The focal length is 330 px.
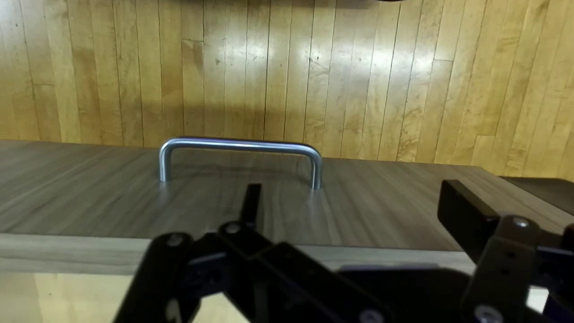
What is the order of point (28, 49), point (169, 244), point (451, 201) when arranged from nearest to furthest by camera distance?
point (169, 244), point (451, 201), point (28, 49)

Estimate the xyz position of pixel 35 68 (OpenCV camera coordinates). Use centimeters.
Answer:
(-68.9, -24.1, 88.6)

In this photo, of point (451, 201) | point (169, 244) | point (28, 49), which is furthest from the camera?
point (28, 49)

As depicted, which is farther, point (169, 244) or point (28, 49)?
point (28, 49)

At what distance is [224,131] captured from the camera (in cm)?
95.4

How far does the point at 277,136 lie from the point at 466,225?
33.03 inches

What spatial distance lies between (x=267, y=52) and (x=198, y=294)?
860mm

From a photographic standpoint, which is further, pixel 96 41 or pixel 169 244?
pixel 96 41

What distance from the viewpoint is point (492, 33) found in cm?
90.7

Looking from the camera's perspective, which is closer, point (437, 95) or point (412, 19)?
point (412, 19)

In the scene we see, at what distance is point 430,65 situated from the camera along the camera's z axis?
0.926 meters

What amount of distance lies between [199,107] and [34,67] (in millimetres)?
447

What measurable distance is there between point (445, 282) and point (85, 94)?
1.044 meters

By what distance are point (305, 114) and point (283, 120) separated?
0.219 feet

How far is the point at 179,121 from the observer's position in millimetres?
941

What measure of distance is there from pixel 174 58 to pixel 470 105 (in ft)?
2.813

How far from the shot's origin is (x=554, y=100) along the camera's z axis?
0.969 m

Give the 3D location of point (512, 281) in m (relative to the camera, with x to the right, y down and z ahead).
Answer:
(0.054, 0.030, 0.079)

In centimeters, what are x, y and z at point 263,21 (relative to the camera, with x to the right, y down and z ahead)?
(-7.0, -36.5, 87.5)

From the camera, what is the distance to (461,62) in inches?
36.46

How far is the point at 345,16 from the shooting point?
0.880 m

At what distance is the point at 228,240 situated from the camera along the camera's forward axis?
0.107 meters

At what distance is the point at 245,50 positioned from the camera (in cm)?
89.4
